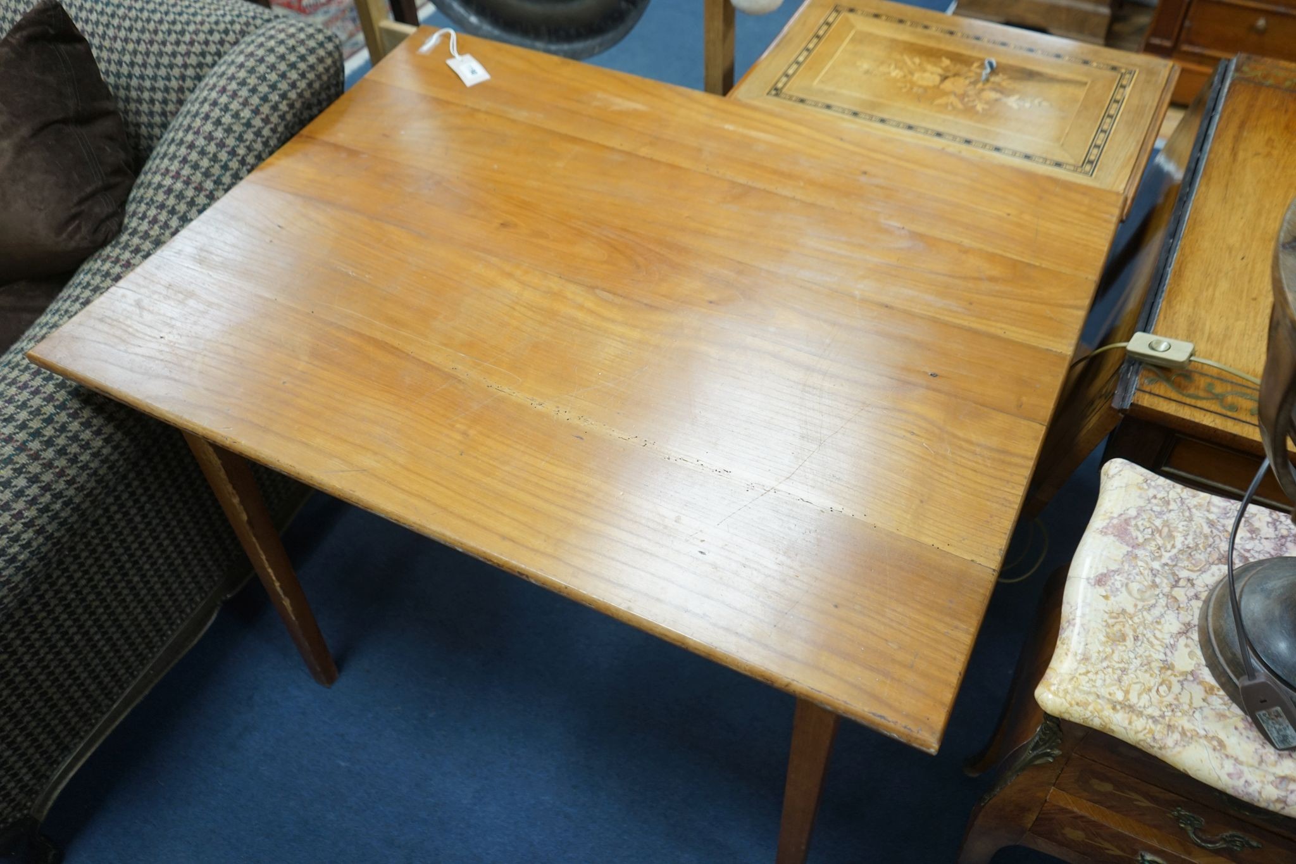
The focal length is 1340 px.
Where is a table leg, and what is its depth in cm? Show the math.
Position in the image: (264, 549)
Edge pixels: (197, 435), (332, 682)
Size in the image = √((332 − 197)² + (682 − 435)²) = 281 px
Physical size ≈ 36.6 cm
Distance from the camera = focal length × physical size / size in the image = 1340 × 36.6 / 281 = 174.5 cm
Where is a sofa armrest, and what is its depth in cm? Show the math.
Position in the image: (210, 148)
Edge pixels: (18, 352), (321, 29)
Size in the image = √((321 − 18)² + (352 − 29)²) = 443 px
Physical size ≈ 59.7 cm
Distance from the camera = focal length × physical size / size in the image = 1340 × 59.7 / 443 = 180.6 cm
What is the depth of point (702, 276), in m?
1.551
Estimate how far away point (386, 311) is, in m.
1.526
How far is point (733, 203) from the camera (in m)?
1.641
